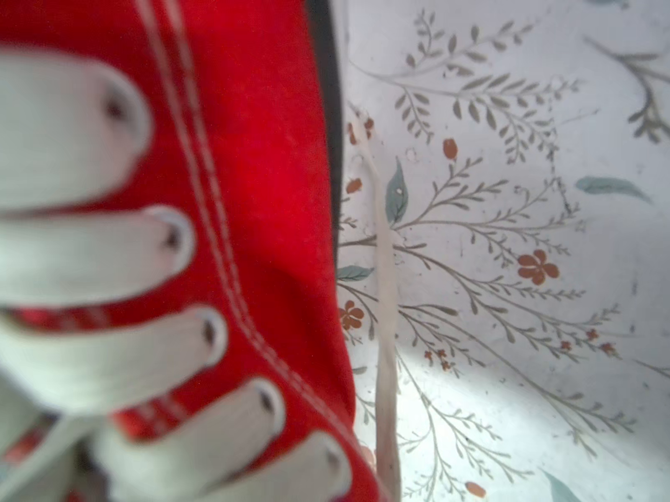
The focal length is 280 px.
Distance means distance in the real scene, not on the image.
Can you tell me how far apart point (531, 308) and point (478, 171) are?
0.06 m

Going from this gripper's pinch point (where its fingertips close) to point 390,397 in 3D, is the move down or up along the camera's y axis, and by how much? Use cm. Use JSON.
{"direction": "down", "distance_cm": 2.2}

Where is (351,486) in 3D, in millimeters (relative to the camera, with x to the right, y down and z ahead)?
(3, 47, 62)

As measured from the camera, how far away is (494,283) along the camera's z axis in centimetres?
13.7

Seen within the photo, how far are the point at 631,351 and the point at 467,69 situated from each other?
0.429ft

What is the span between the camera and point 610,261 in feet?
0.41

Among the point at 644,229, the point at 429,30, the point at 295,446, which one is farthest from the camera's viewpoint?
the point at 429,30

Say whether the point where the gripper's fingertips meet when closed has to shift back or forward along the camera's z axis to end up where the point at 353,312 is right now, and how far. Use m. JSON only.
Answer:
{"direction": "forward", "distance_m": 0.061}

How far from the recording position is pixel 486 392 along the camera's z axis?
138 mm

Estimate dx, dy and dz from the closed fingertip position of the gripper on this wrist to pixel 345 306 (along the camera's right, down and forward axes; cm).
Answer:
(1.3, -2.1, 6.2)

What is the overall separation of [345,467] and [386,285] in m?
0.10

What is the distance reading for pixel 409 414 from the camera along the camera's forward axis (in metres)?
0.15

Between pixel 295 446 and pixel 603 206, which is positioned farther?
pixel 603 206

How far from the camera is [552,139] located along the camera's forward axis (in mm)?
129

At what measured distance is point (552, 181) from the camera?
0.13m

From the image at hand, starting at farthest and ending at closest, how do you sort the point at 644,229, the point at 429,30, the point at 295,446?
the point at 429,30 > the point at 644,229 > the point at 295,446

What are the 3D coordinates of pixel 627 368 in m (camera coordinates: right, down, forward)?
(0.115, 0.043, 0.123)

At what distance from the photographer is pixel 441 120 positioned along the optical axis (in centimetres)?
14.2

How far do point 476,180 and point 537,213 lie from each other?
2.8 centimetres

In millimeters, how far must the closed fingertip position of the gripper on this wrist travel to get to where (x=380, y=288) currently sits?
71

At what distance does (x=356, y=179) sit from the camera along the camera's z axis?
6.11 inches

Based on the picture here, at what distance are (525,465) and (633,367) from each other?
0.190 ft

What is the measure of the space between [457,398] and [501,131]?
118 millimetres

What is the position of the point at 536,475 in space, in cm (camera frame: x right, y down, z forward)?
(8.7, 9.1, 13.3)

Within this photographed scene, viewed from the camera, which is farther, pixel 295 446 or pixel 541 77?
pixel 541 77

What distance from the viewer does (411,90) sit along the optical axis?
0.15m
